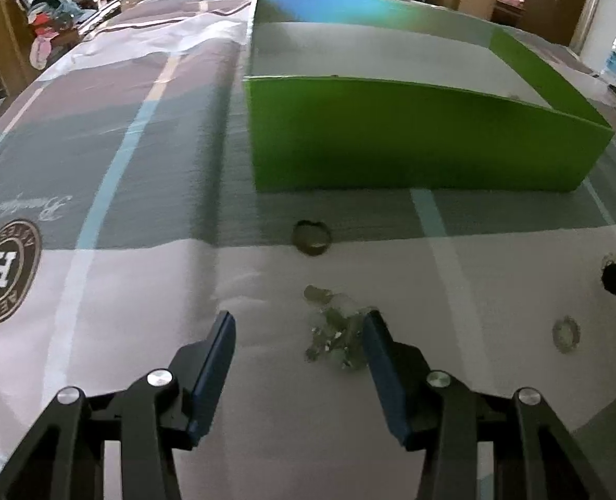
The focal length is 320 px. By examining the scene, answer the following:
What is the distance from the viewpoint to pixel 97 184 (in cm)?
18.1

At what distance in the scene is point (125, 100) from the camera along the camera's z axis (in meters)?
0.241

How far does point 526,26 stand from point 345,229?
3.669 m

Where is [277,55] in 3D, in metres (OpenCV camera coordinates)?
(-0.028, -0.188, 0.269)

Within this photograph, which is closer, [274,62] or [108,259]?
[108,259]

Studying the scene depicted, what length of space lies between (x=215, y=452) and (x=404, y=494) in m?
0.080

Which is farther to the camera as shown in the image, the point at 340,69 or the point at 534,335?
the point at 340,69

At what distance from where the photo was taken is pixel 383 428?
0.385ft

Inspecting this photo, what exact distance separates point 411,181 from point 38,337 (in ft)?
0.769

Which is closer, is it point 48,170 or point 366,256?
point 366,256

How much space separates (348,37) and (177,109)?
0.594 ft

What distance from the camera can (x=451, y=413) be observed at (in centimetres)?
6.4

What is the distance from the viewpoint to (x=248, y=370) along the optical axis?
12.9 cm

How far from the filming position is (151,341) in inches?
5.13

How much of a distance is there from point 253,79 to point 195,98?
14.6 centimetres

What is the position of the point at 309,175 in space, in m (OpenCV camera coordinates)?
(0.001, -0.041, 0.174)

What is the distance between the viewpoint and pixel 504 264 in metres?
0.167

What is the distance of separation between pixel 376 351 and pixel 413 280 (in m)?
0.069

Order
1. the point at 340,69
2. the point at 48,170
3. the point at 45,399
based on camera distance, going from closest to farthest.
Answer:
the point at 45,399 < the point at 48,170 < the point at 340,69

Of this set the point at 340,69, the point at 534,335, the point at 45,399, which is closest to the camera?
the point at 45,399

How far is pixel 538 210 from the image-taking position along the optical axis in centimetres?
19.4

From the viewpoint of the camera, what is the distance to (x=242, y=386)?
0.124 m

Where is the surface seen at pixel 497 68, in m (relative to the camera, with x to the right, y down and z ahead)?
(0.210, -0.195, 0.263)
